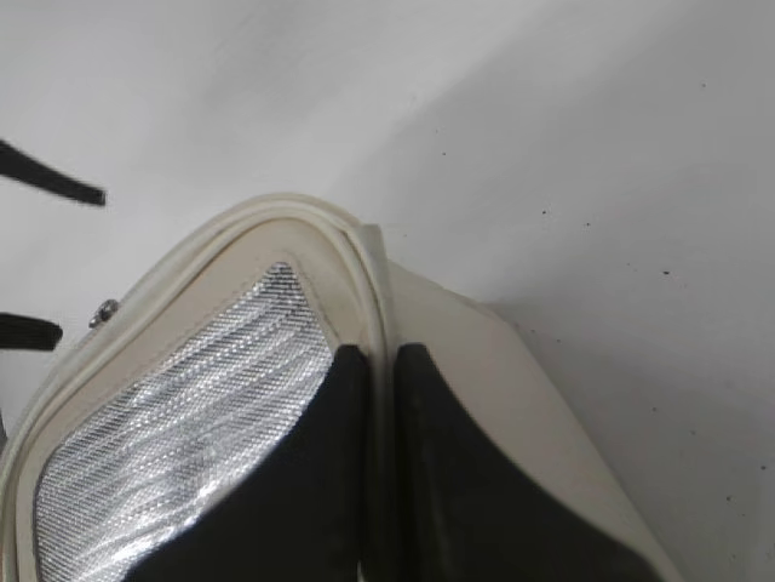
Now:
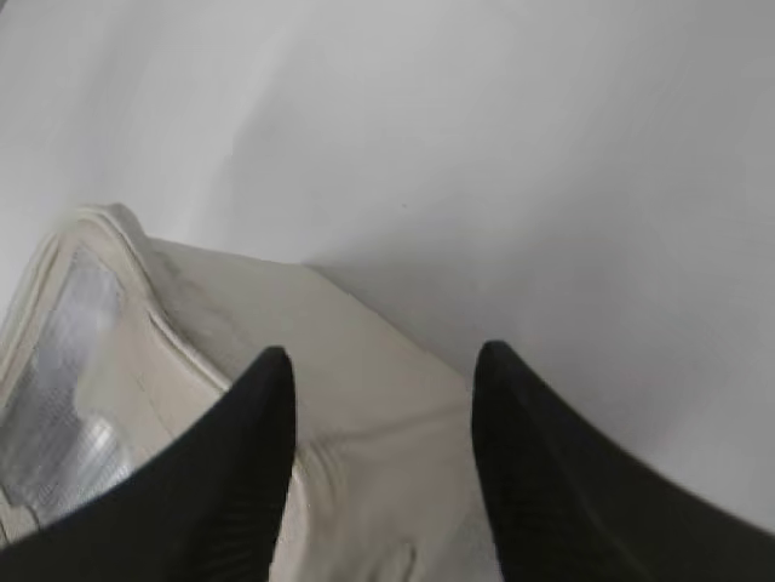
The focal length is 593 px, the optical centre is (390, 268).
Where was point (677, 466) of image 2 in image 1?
out of view
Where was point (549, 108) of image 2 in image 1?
out of view
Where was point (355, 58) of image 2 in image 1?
[694, 66]
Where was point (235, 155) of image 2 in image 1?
[449, 125]
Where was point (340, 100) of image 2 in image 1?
[647, 116]
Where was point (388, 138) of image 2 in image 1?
[709, 205]
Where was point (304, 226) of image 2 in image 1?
[521, 268]
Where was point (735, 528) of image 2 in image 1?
on the gripper
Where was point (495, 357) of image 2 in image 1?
on the gripper
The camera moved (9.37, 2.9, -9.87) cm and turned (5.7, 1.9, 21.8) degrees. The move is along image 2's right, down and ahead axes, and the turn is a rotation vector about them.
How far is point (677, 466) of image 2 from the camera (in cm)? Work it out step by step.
Same point in image 1: out of view, so can't triangulate
Depth ~ 22.3 cm
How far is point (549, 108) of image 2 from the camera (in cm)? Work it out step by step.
Same point in image 1: out of view, so can't triangulate
Depth ~ 27.0 cm
